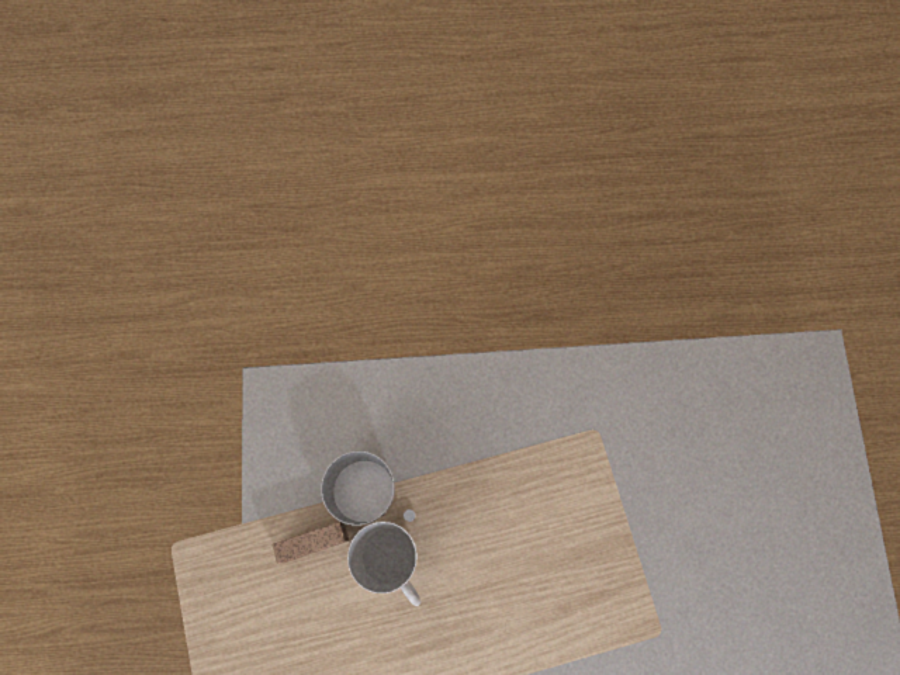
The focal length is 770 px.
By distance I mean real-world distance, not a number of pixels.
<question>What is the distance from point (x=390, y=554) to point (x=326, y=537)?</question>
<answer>96 millimeters</answer>
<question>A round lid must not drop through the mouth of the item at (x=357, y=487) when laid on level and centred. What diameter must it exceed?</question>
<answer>94 millimeters</answer>
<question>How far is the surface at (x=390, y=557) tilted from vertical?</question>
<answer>90 degrees</answer>
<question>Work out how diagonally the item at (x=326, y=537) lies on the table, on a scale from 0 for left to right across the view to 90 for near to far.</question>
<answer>18 degrees</answer>
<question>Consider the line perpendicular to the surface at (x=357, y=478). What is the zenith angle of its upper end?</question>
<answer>0 degrees</answer>
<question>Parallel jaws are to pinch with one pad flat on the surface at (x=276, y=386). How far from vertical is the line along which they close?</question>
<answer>0 degrees</answer>
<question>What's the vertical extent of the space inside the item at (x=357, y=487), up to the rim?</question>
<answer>75 millimeters</answer>
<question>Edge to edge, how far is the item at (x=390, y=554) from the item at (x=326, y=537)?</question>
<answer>17 millimeters</answer>
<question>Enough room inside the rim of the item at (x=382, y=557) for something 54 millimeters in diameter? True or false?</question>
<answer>true</answer>
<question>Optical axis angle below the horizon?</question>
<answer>75 degrees</answer>
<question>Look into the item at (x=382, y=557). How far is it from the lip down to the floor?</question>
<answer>103 millimeters</answer>
